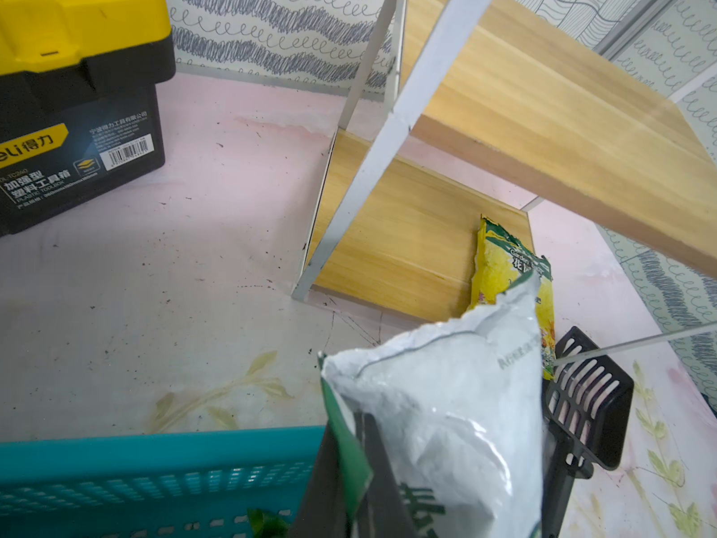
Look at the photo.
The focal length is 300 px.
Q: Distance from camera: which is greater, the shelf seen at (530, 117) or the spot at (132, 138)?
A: The spot at (132, 138) is farther.
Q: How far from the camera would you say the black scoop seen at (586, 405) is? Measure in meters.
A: I'd say 0.376 m.
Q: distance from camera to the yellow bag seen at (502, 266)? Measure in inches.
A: The yellow bag seen at (502, 266) sits about 13.2 in away.
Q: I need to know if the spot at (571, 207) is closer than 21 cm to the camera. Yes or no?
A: yes
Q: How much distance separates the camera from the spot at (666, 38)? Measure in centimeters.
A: It's roughly 52.4 cm from the lens.
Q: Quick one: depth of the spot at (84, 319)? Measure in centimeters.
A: Estimated at 22.3 cm.
